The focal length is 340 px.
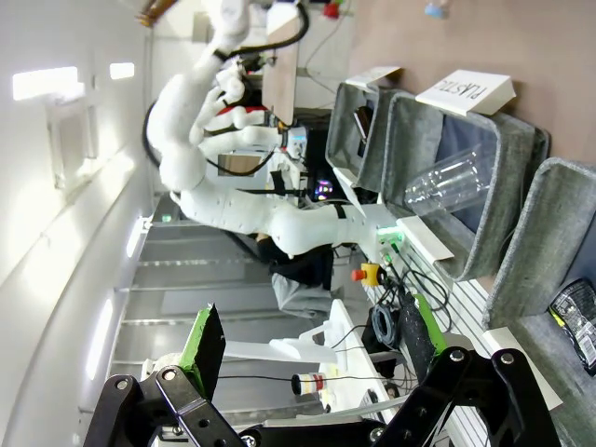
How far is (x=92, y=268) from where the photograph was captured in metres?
3.140

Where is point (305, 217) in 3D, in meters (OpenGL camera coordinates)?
(0.036, 0.042, -0.881)

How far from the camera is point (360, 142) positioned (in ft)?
2.594

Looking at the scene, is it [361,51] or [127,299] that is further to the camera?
[127,299]

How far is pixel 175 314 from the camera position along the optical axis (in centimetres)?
387.4

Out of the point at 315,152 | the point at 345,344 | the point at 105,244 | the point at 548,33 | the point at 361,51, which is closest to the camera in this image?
the point at 548,33

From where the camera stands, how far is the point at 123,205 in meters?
4.331

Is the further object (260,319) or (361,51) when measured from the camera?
(260,319)

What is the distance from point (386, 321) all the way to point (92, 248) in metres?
3.264

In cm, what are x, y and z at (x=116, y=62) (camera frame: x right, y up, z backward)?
(-238.0, 232.2, -378.1)

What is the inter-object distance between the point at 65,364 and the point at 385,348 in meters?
2.559

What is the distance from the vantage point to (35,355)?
1817 millimetres

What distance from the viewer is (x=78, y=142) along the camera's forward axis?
2.837 m

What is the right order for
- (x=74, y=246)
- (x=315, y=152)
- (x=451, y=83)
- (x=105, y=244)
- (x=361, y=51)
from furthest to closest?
(x=105, y=244) > (x=74, y=246) > (x=315, y=152) > (x=361, y=51) > (x=451, y=83)

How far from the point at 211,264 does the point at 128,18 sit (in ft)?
13.225

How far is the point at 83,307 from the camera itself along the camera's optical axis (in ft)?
9.158

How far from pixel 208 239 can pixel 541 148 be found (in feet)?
17.465

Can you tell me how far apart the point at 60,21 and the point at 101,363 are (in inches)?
132.27

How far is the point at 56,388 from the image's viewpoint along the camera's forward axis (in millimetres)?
1976

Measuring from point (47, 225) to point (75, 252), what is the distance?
0.543 metres

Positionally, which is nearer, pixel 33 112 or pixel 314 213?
pixel 314 213

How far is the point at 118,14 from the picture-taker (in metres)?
3.579

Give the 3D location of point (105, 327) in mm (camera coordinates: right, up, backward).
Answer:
(-2014, -1011, -3201)
